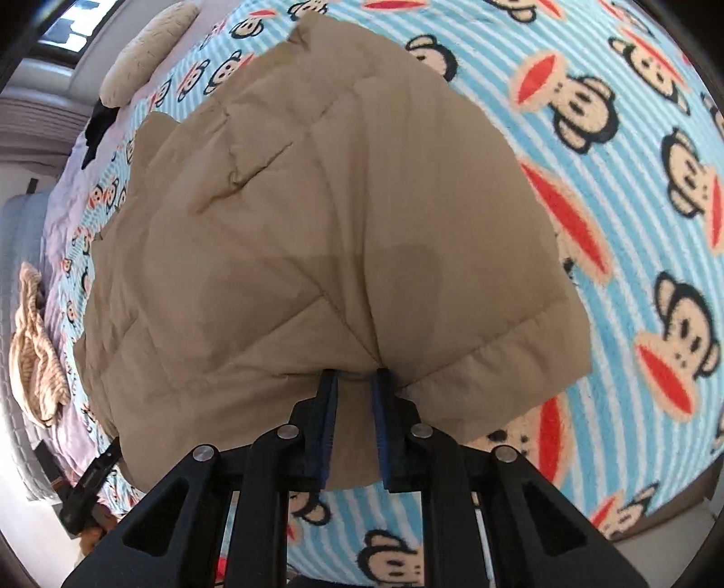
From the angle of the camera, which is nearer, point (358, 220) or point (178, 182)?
point (358, 220)

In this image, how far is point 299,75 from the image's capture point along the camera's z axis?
0.363 feet

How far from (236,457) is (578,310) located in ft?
0.470

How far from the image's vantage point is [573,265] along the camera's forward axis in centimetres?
10.8

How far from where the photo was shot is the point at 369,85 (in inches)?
4.03

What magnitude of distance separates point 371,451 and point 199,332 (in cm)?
10.8

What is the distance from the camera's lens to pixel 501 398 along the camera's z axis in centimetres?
10.6

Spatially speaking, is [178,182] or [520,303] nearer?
[520,303]

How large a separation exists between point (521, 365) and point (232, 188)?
163mm

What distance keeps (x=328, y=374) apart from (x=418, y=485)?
6.2cm

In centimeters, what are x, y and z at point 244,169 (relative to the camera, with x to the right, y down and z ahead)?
(-5.7, -7.2, 12.3)

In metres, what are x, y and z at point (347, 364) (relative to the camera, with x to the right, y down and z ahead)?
(-0.003, 0.024, 0.119)

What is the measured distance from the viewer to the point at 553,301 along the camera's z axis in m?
0.096

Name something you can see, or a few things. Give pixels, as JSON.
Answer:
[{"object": "pale lilac sheet", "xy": [68, 190]}, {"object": "cream textured pillow", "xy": [145, 50]}, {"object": "dark garment", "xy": [97, 122]}, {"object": "striped beige-and-cream cloth", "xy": [36, 353]}]

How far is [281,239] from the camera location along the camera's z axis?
11.8cm

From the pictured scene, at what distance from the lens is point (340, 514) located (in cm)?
14.8

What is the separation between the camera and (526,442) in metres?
0.115
